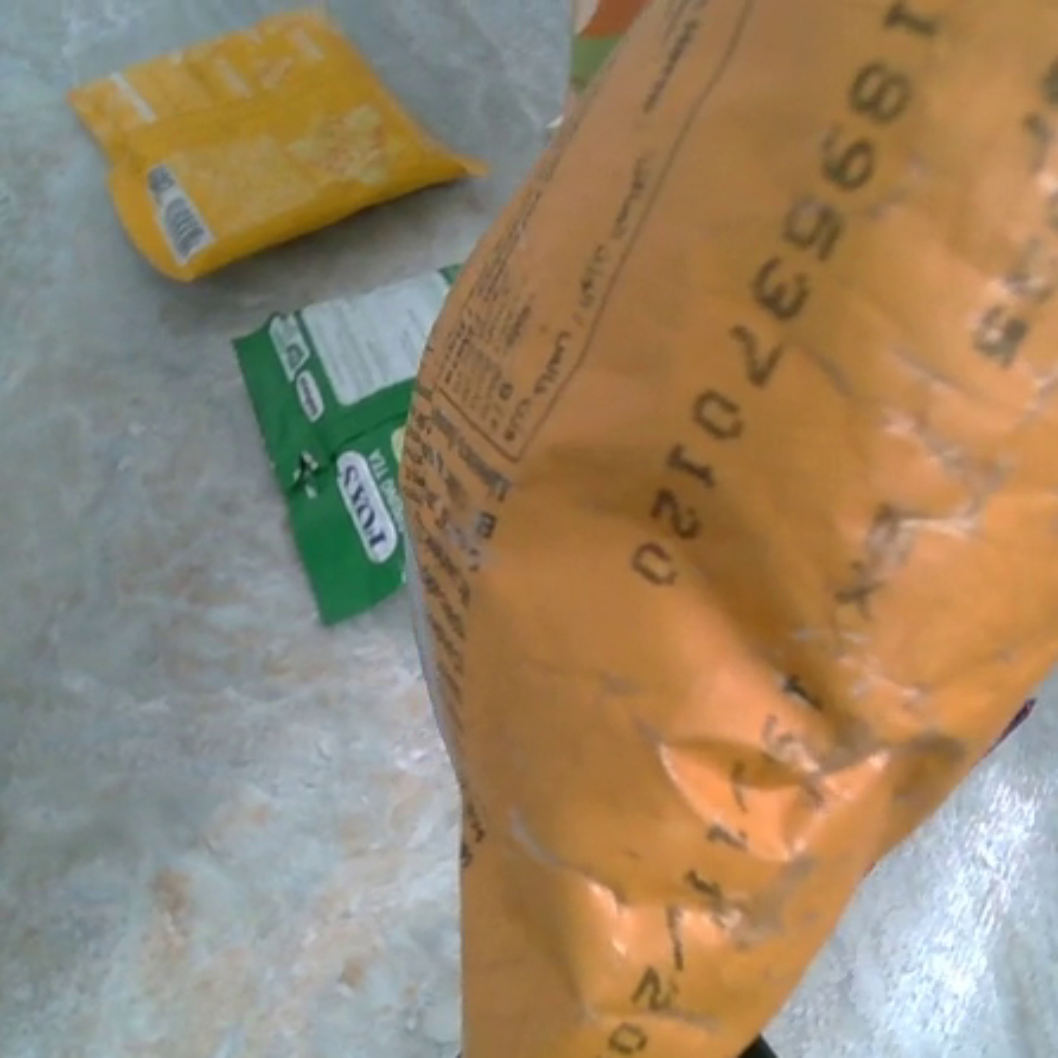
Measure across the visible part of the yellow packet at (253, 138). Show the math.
True size ≈ 12.4 cm
Endpoints: (111, 191), (384, 90)
Apparent size = √((384 − 111)² + (191 − 90)²) = 291 px
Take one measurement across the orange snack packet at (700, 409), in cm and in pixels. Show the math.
True size ≈ 5.3 cm
Endpoints: (476, 252), (1055, 659)
Apparent size = √((1055 − 476)² + (659 − 252)²) = 708 px
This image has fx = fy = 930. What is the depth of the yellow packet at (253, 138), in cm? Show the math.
Depth = focal length × true size ÷ apparent size = 930 × 12.4 ÷ 291 = 39.6 cm
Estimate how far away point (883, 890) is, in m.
0.317
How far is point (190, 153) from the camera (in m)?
0.382
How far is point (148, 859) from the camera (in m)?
0.291
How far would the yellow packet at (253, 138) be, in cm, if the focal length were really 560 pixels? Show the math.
Depth = focal length × true size ÷ apparent size = 560 × 12.4 ÷ 291 = 23.9 cm
